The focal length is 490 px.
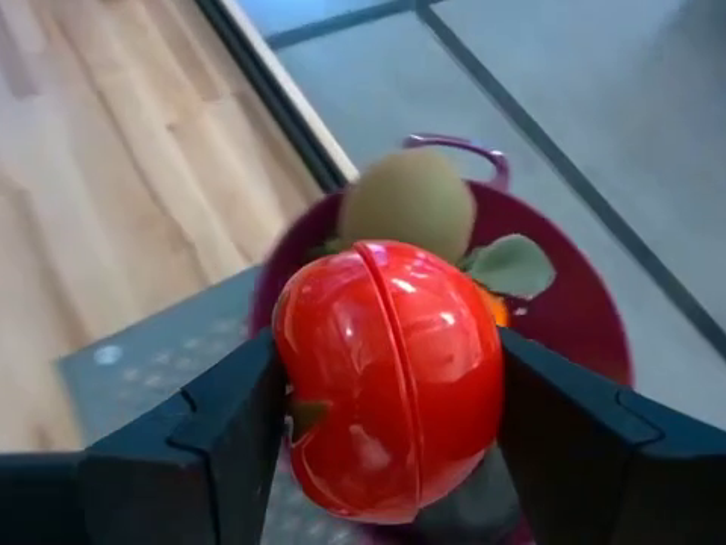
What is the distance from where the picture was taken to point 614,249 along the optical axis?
5.107ft

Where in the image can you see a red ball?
(389, 377)

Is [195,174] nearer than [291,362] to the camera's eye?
No

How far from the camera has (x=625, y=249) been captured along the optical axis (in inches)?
61.56

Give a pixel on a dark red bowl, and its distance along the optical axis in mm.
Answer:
[572,327], 221 mm

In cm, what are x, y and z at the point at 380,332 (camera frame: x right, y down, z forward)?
(0.3, 1.0, 8.7)

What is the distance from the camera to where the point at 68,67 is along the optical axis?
47.0cm

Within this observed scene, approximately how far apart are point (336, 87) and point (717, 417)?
4.908ft

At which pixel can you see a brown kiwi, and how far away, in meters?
(412,197), 0.172 meters

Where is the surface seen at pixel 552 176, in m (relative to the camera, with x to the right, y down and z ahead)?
(0.626, -0.318, 1.648)

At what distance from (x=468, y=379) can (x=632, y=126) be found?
2058 mm

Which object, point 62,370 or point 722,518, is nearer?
point 722,518

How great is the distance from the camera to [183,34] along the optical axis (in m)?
0.513

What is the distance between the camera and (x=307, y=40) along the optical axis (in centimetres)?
175.0

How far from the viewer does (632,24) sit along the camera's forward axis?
2089mm

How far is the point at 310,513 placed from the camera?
8.68 inches

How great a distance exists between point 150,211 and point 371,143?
48.73 inches

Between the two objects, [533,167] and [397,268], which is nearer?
[397,268]

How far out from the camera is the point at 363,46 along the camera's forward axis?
177.9 cm

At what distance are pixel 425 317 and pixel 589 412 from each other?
30mm
